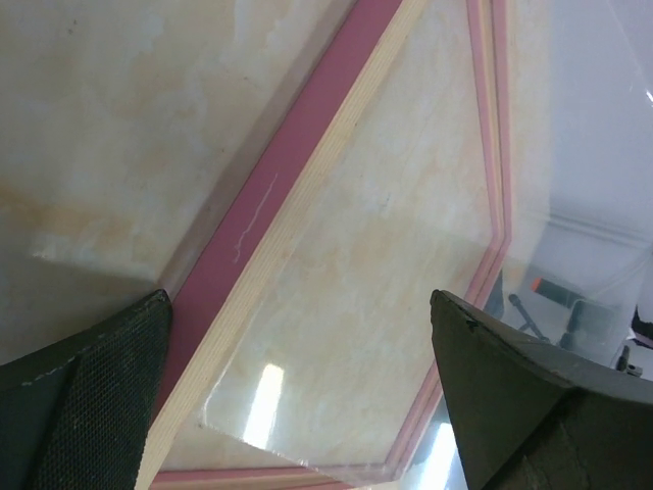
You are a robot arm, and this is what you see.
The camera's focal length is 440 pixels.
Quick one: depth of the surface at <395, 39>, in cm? 18.3 centimeters.
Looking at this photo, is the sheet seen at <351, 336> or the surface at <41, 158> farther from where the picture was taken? The sheet seen at <351, 336>.
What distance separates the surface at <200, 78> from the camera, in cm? 13.2 centimeters.
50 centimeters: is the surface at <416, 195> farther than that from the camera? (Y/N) N.
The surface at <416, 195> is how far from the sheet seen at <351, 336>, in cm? 10.5 centimeters.
